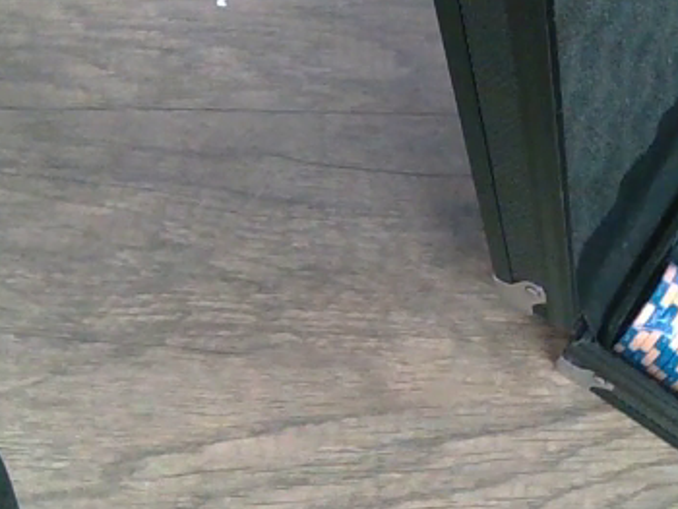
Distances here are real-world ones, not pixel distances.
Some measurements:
Prompt: I'd like to know the distance between the spot at pixel (6, 333) and the spot at pixel (320, 219).
Response: 0.134m

Prompt: From where this photo was taken, how far away is the spot at pixel (314, 179)?
Response: 0.335m

Prompt: the depth at the spot at pixel (512, 18)?
Response: 0.166m

Prompt: So how far away from us is the spot at pixel (320, 219) in this picture?
Response: 0.327m

Prompt: Please tell me the depth of the spot at pixel (6, 333) as seen from the camera.
Response: 0.307m

Prompt: What distance is the spot at pixel (184, 0) from the camera at?
Response: 0.376m

Prompt: What distance is the spot at pixel (70, 179) from the camera at?
Response: 0.335m

Prompt: Report the depth value at the spot at pixel (206, 186).
Response: 0.334m

